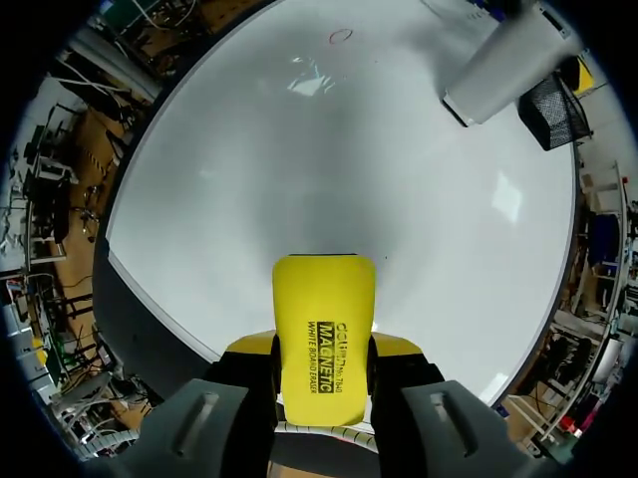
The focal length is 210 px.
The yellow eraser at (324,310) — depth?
3.4 inches
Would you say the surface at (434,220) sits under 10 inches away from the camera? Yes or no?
Yes
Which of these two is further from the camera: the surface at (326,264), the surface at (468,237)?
The surface at (468,237)
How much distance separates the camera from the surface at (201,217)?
6.4 inches
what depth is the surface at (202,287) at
6.4 inches
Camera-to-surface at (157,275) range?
6.5 inches
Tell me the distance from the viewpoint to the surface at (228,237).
6.4 inches
